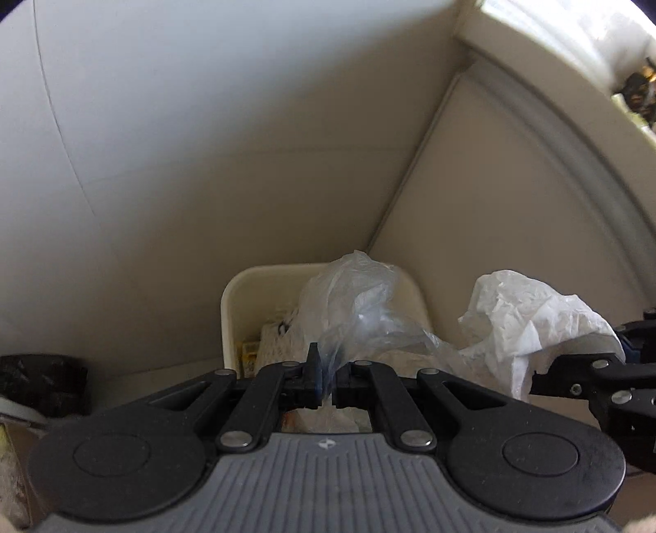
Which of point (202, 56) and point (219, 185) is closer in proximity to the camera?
point (202, 56)

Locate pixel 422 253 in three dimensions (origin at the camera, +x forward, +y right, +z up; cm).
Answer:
(33.3, 10.7, 2.8)

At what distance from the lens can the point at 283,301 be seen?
341 mm

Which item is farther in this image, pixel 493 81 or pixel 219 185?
pixel 219 185

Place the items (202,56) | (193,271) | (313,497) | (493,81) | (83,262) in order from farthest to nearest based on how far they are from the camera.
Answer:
(193,271)
(83,262)
(493,81)
(202,56)
(313,497)

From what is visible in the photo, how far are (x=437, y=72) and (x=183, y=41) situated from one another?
0.208m

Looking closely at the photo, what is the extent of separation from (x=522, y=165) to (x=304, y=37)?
186 millimetres

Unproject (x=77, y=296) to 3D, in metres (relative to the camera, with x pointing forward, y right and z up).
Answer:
(0.283, -0.309, -0.022)

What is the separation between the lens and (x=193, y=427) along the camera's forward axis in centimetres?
6.1

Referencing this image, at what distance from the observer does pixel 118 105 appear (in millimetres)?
147

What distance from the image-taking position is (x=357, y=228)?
0.387 m

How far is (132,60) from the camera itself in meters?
0.125

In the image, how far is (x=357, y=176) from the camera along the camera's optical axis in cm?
30.6

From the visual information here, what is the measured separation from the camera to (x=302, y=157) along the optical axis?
10.24 inches

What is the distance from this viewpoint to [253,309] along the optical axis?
1.078 feet

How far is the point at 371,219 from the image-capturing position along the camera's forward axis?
379 millimetres

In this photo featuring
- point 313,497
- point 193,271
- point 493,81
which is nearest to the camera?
point 313,497

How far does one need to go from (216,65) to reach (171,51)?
34 mm

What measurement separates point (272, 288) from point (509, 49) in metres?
0.308

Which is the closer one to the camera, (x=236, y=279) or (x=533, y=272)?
(x=533, y=272)

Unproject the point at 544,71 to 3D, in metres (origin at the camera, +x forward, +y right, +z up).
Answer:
(0.121, 0.137, 0.131)

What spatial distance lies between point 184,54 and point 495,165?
0.815 ft

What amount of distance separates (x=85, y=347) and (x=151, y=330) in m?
0.138
